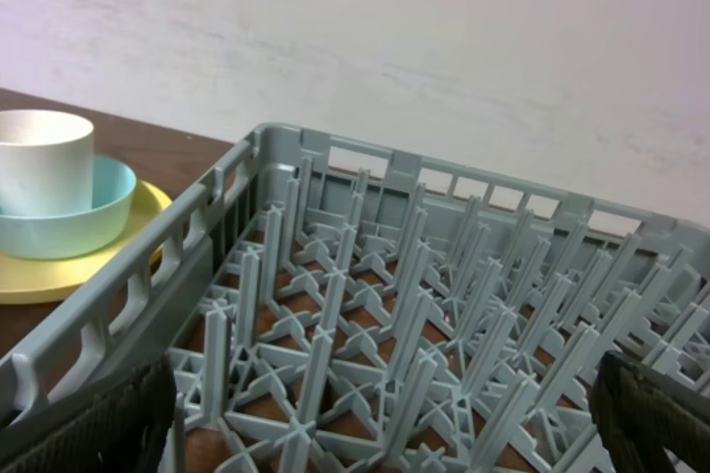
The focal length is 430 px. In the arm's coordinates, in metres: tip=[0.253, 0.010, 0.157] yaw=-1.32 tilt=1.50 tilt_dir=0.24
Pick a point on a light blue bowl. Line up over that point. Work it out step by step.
Light blue bowl: pixel (28, 236)
Spot straight below the gripper: below the picture
Error right in the picture ≈ -0.231 m
Error up in the picture ≈ 0.192 m
Picture right, in the arm's axes = (cos(yaw), sin(yaw)) = (cos(-1.32), sin(-1.32)) = (0.248, -0.969)
Picture up, in the arm's axes = (-sin(yaw), cos(yaw)) = (0.969, 0.248)
Move = error right * picture right + error up * picture up = -0.231 * (0.248, -0.969) + 0.192 * (0.969, 0.248) = (0.129, 0.271) m
New position = tip + move = (0.253, 0.010) + (0.129, 0.271) = (0.382, 0.281) m
Distance to move = sqrt(0.129^2 + 0.271^2) = 0.300 m
Lined up to begin with (within 0.02 m)? 0.300 >= 0.02, so no
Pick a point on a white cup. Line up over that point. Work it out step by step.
White cup: pixel (40, 132)
Spot straight below the gripper: below the picture
Error right in the picture ≈ -0.269 m
Error up in the picture ≈ 0.273 m
Picture right, in the arm's axes = (cos(yaw), sin(yaw)) = (cos(-1.32), sin(-1.32)) = (0.248, -0.969)
Picture up, in the arm's axes = (-sin(yaw), cos(yaw)) = (0.969, 0.248)
Move = error right * picture right + error up * picture up = -0.269 * (0.248, -0.969) + 0.273 * (0.969, 0.248) = (0.198, 0.328) m
New position = tip + move = (0.253, 0.010) + (0.198, 0.328) = (0.451, 0.338) m
Distance to move = sqrt(0.198^2 + 0.328^2) = 0.383 m
Lined up to begin with (within 0.02 m)? 0.383 >= 0.02, so no
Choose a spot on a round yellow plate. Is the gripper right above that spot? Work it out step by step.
Round yellow plate: pixel (1, 279)
Spot straight below the gripper: below the picture
Error right in the picture ≈ -0.242 m
Error up in the picture ≈ 0.176 m
Picture right, in the arm's axes = (cos(yaw), sin(yaw)) = (cos(-1.32), sin(-1.32)) = (0.248, -0.969)
Picture up, in the arm's axes = (-sin(yaw), cos(yaw)) = (0.969, 0.248)
Move = error right * picture right + error up * picture up = -0.242 * (0.248, -0.969) + 0.176 * (0.969, 0.248) = (0.111, 0.278) m
New position = tip + move = (0.253, 0.010) + (0.111, 0.278) = (0.364, 0.288) m
Distance to move = sqrt(0.111^2 + 0.278^2) = 0.299 m
Lined up (within 0.02 m)? 0.299 >= 0.02, so no
